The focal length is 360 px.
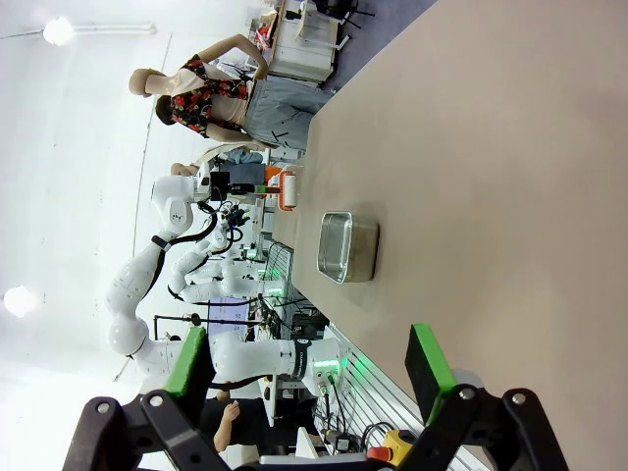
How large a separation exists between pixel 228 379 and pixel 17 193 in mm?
5275

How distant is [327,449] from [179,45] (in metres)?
5.496

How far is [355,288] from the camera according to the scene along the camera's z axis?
2.240ft

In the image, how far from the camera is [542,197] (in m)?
0.279

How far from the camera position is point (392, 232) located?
1.861 ft

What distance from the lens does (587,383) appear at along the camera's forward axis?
20.5 centimetres

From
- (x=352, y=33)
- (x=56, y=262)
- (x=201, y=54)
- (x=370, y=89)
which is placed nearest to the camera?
(x=370, y=89)

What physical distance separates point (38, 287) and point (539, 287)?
5855 mm

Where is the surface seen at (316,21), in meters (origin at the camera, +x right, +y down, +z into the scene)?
(0.020, -2.752, 3.862)

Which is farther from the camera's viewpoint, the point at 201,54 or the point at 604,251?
the point at 201,54

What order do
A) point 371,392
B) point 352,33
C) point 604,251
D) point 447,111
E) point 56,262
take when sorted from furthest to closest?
point 56,262 → point 352,33 → point 371,392 → point 447,111 → point 604,251

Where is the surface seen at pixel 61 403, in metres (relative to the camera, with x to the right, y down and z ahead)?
(-2.931, 1.875, 3.059)

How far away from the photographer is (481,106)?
36.7 centimetres

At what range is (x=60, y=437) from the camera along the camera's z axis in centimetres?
255.0

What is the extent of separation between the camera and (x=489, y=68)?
351 mm

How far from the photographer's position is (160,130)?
458.7 cm

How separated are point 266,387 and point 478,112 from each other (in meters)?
2.247

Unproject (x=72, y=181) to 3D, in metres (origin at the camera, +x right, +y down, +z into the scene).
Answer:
(-3.505, -0.874, 4.260)

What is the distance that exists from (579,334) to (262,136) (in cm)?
166.4

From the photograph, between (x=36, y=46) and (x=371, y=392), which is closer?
(x=371, y=392)

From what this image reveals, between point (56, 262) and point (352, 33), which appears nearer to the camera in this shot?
point (352, 33)

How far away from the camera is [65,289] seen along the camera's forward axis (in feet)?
14.199

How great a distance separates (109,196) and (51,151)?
122.7 centimetres
